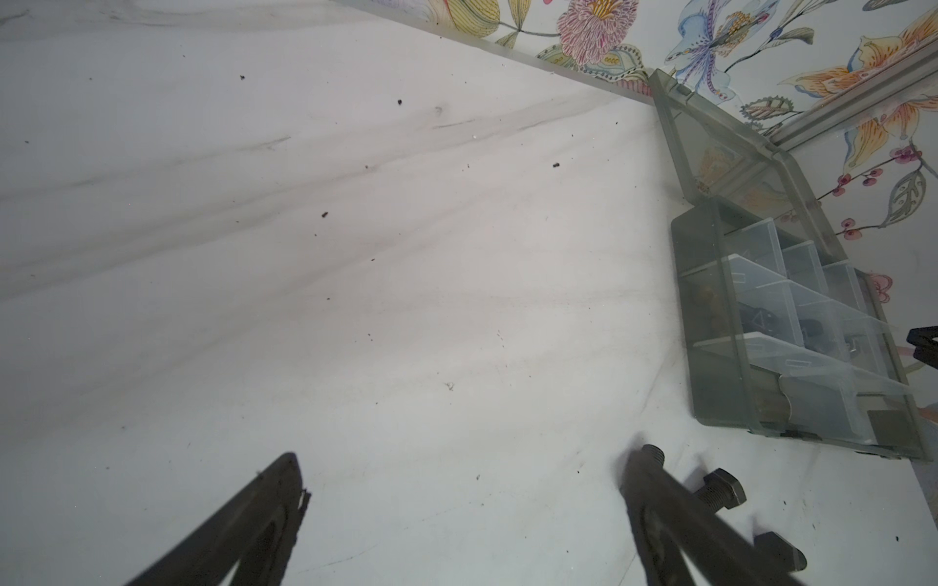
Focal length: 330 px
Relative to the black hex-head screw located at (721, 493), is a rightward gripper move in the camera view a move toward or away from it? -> Toward
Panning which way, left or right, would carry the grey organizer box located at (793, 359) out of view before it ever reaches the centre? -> Left
